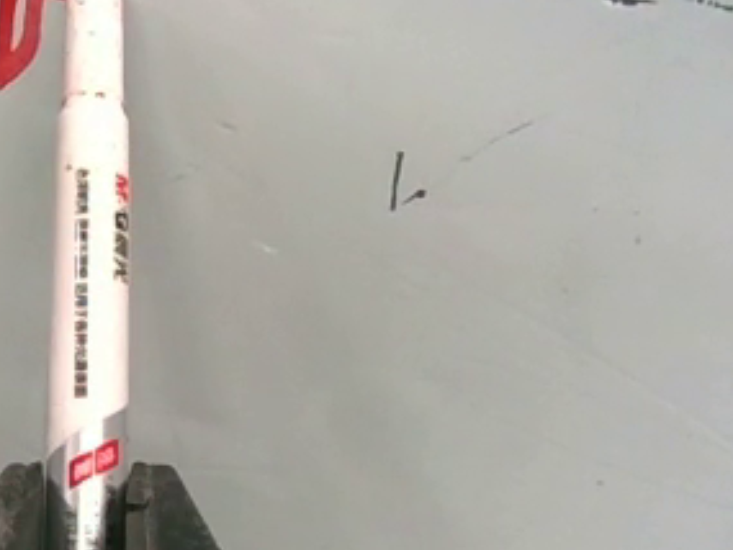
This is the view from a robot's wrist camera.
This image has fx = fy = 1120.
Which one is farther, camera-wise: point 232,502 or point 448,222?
point 232,502
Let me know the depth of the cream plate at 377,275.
can't see any cream plate
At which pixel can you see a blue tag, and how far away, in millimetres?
not visible
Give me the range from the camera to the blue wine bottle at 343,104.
not in this picture
